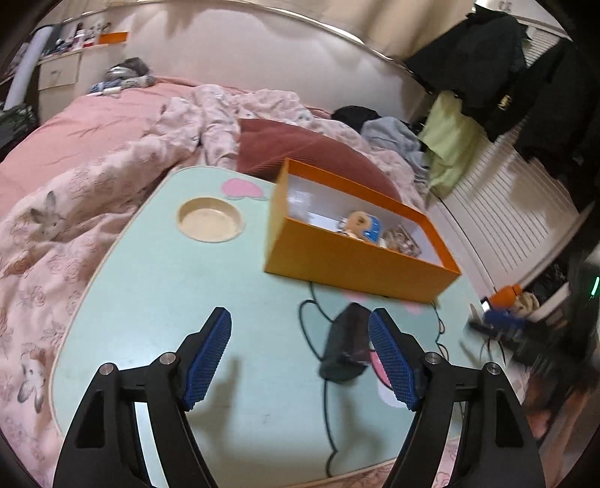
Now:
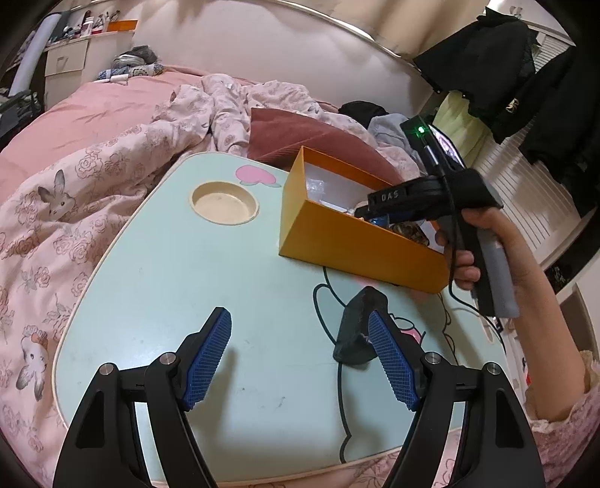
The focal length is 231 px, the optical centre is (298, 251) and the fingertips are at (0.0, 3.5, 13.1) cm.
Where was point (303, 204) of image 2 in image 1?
[283, 222]
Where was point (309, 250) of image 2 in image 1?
[294, 266]
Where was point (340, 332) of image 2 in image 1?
[326, 348]
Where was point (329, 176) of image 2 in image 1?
[315, 188]
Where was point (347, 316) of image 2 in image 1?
[334, 332]
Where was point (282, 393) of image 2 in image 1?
[270, 409]
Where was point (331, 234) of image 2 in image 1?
[316, 250]
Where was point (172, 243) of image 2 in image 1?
[158, 262]
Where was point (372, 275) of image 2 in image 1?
[361, 288]
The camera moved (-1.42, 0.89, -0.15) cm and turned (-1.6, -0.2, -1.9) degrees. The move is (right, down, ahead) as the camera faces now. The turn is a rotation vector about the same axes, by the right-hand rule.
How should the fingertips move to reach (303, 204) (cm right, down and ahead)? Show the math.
Same point in image 1: (283, 222)
Lens distortion: small
Corrected for the turn = (283, 222) rotated by (1.6, 0.2, 1.9) degrees = (285, 215)
Shift in x = 285 − 303 = -18 px
Pixels from centre = 285 − 298 = -13 px
Depth = (focal length × move right − pixels from centre × move ahead) / shift = (231 × (-1.42) − (-13) × (-0.15)) / (-18) = (-328.02 − 1.95) / (-18) = -329.97 / (-18) = 18.3 cm
Right of the camera = (x − centre x) × depth / focal length = (303 − 298) × 18.3 / 231 = 0.4 cm
Down from the camera = (y − centre y) × depth / focal length = (204 − 251) × 18.3 / 231 = -3.7 cm
From the fingertips = (right, down, depth) − fingertips = (0.4, -3.7, 18.3) − (0.0, 3.5, 13.1) = (0.4, -7.2, 5.2) cm
Would the fingertips close on that exact spot? no
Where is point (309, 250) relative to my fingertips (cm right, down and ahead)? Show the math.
Same point in image 1: (294, 266)
Lens distortion: small
Corrected for the turn = (294, 266) rotated by (1.6, 0.2, 1.9) degrees = (294, 259)
Shift in x = 294 − 309 = -15 px
Pixels from centre = 294 − 298 = -4 px
Depth = (focal length × move right − pixels from centre × move ahead) / shift = (231 × (-1.42) − (-4) × (-0.15)) / (-15) = (-328.02 − 0.6) / (-15) = -328.62 / (-15) = 21.9 cm
Right of the camera = (x − centre x) × depth / focal length = (309 − 298) × 21.9 / 231 = 1.0 cm
Down from the camera = (y − centre y) × depth / focal length = (250 − 251) × 21.9 / 231 = -0.1 cm
From the fingertips = (right, down, depth) − fingertips = (1.0, -0.1, 21.9) − (0.0, 3.5, 13.1) = (1.0, -3.6, 8.8) cm
Would the fingertips close on that exact spot? no
